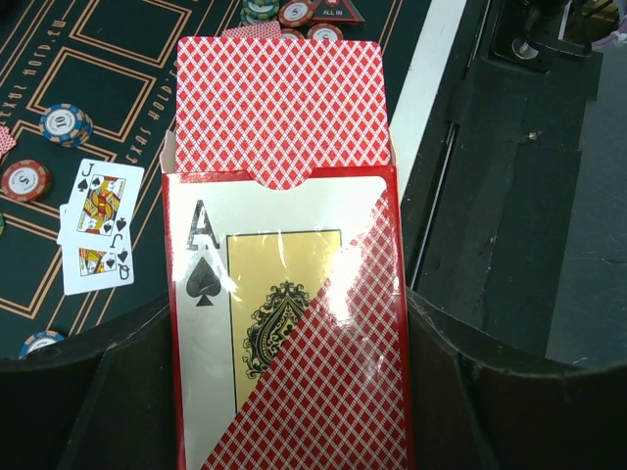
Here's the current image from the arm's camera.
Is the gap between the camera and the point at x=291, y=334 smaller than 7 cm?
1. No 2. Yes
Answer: 1.
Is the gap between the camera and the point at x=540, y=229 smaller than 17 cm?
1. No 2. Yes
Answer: 1.
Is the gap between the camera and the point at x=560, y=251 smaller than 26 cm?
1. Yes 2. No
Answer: 2.
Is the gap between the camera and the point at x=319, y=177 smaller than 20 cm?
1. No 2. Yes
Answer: 2.
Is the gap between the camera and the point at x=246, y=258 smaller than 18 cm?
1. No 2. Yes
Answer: 2.
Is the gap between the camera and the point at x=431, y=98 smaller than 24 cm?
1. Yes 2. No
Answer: 2.
